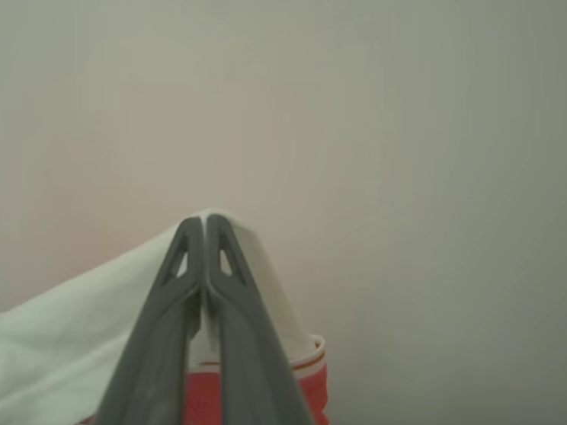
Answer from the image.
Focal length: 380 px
Question: What's the camera depth reading for the spot at (452,2)? Tell me briefly.
Answer: 28.9 centimeters or so.

Question: I want to know how far the spot at (72,53) is from the camera. Tell me briefly.
Answer: 33.0 centimeters.

Question: Camera distance of the spot at (389,28)? Answer in a sentence.
Answer: I'd say 29.7 centimeters.

Question: Can you tell how far the spot at (424,105) is from the camera? Answer in a sentence.
Answer: That's 31.2 centimeters.

Question: Quick one: depth of the spot at (519,132)? Tell me briefly.
Answer: Close to 31.5 centimeters.

Question: Need depth of the spot at (241,23) from the camera. Answer in a sentence.
Answer: It's roughly 30.1 centimeters from the lens.

